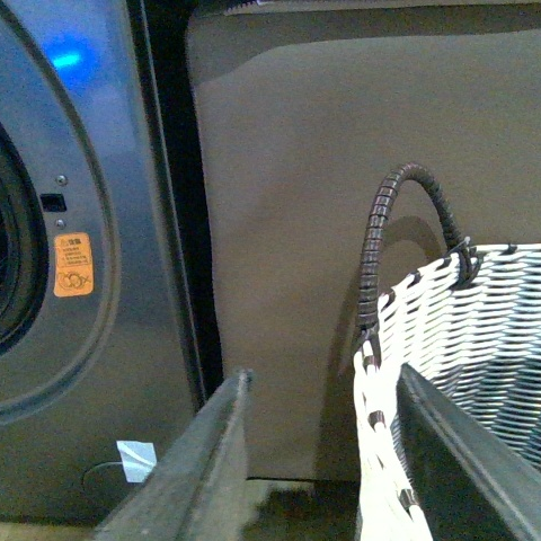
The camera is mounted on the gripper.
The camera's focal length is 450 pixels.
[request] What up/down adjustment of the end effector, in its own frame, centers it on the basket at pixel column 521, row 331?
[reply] Move the gripper 17.1 centimetres down.
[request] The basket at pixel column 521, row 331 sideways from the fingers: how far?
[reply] Probably 20.9 centimetres right.
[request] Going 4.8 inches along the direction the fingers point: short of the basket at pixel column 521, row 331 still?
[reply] Yes.
